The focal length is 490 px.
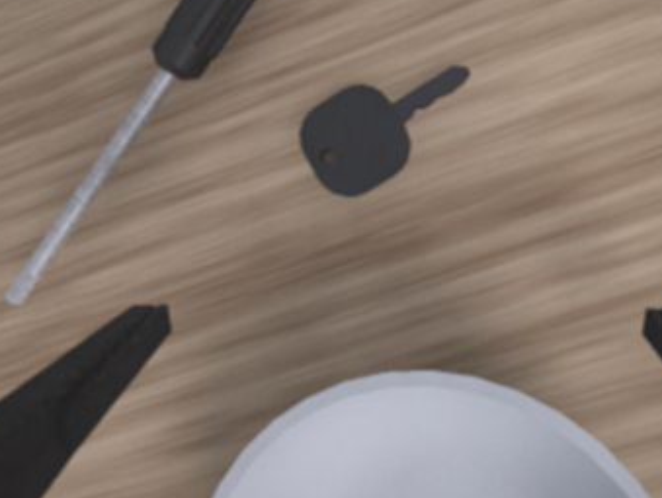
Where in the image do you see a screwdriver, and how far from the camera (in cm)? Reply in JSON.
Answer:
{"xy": [176, 59], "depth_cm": 13.1}

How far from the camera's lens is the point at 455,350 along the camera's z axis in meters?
0.125

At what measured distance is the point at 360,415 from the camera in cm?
11.8

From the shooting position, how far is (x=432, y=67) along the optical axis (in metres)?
0.124

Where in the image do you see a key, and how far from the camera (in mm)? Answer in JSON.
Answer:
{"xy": [368, 133], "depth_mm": 127}

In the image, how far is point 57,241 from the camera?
0.148 meters

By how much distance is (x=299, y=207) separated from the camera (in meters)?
0.137

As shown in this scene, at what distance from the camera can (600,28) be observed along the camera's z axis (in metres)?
0.110

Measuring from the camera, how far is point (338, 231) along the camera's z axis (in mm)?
134

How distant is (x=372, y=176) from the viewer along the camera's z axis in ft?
0.416

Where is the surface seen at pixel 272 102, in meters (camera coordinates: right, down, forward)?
(-0.016, -0.041, 0.138)
